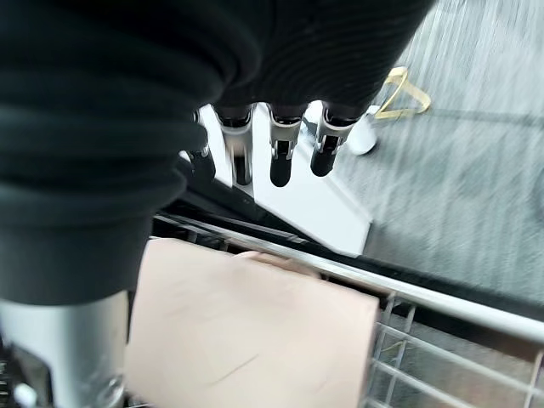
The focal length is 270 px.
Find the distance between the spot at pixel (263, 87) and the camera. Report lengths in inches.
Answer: 2.9 inches
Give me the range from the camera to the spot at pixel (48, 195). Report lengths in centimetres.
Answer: 4.6 centimetres
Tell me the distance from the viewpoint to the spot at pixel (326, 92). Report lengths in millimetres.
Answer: 75 millimetres
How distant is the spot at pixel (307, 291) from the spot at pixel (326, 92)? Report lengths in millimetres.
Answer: 102 millimetres
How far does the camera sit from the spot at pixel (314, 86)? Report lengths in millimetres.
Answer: 72 millimetres
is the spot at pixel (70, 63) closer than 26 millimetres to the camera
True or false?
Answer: False
